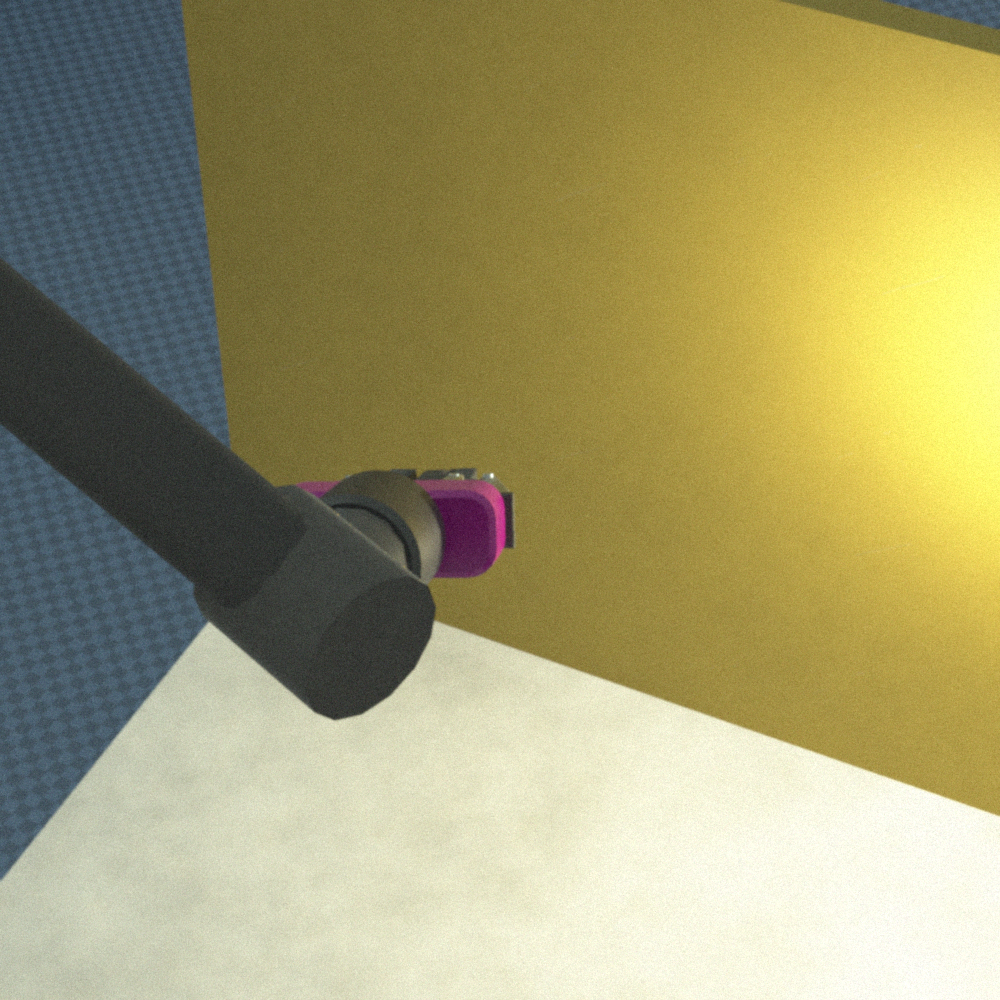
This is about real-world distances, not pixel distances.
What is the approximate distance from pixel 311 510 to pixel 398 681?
6.7 centimetres

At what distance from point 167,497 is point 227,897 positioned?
624mm

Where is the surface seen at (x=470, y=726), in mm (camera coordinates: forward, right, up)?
(1590, -17, -133)

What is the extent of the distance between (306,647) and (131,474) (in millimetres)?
83

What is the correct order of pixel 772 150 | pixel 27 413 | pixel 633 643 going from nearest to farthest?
pixel 27 413
pixel 772 150
pixel 633 643

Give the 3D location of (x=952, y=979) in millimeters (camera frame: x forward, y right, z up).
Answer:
(1451, 242, -256)

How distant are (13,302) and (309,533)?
0.415ft

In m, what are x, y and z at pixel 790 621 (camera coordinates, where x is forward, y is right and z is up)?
(1.510, 0.162, -0.068)

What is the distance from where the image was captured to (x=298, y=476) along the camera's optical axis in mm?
1626

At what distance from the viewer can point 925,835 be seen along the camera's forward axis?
1.524m

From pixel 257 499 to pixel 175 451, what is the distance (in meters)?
0.032

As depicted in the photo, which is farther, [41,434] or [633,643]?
[633,643]

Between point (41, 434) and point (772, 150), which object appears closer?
point (41, 434)

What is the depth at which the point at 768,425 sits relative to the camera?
142.4 cm

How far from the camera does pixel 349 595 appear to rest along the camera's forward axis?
90.5 centimetres

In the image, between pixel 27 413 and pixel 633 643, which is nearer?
pixel 27 413

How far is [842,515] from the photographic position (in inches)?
56.73

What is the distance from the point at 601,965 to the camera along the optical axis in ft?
4.793

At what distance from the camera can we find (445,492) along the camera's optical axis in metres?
1.078

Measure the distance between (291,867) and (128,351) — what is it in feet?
5.183

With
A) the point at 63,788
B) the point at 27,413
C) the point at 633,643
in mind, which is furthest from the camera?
the point at 63,788

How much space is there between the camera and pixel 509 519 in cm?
111.0

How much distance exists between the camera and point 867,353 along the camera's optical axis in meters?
1.362
